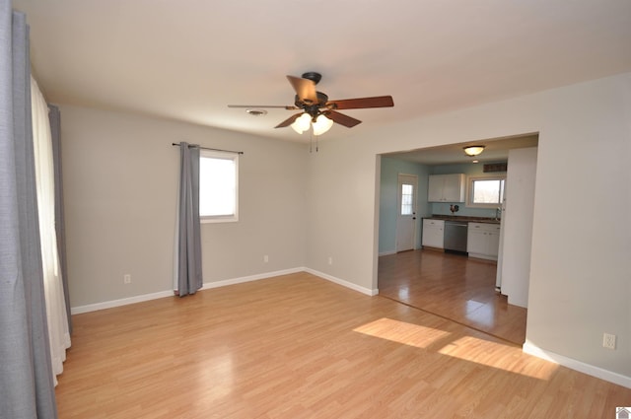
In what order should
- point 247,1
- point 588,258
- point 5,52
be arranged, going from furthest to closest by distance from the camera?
1. point 588,258
2. point 247,1
3. point 5,52

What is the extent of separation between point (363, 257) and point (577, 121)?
297 centimetres

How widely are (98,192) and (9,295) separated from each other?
117 inches

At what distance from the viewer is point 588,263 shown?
245cm

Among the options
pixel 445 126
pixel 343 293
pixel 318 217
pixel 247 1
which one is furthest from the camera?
pixel 318 217

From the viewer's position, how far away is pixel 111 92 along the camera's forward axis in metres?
2.91

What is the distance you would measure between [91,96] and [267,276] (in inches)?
141

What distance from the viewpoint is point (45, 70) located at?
2422 millimetres

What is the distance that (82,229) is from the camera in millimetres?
3514

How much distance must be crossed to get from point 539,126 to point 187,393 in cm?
380

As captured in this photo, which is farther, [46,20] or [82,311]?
[82,311]

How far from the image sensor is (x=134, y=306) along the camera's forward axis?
3785 mm

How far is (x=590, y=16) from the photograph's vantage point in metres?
1.58

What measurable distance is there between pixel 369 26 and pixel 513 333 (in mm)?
3432

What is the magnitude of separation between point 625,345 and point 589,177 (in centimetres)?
139

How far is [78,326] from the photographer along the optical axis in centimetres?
317

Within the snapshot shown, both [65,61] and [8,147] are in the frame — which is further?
[65,61]

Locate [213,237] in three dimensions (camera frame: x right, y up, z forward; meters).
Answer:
(-1.62, -0.44, 4.53)

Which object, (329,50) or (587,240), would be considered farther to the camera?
(587,240)

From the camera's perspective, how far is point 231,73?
239 centimetres

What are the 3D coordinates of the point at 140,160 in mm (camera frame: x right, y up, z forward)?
(-2371, 668, 3859)

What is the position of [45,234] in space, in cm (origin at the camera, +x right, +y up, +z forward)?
(-217, -20, 229)

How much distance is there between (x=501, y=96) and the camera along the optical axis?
280 centimetres
